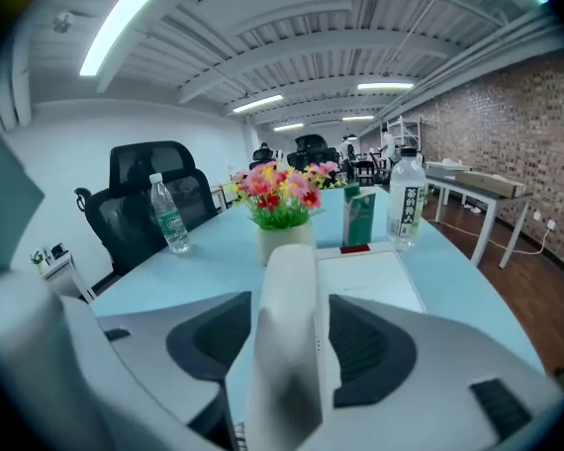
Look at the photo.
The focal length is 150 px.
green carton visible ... Yes.
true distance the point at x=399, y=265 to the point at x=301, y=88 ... 4.3 m.
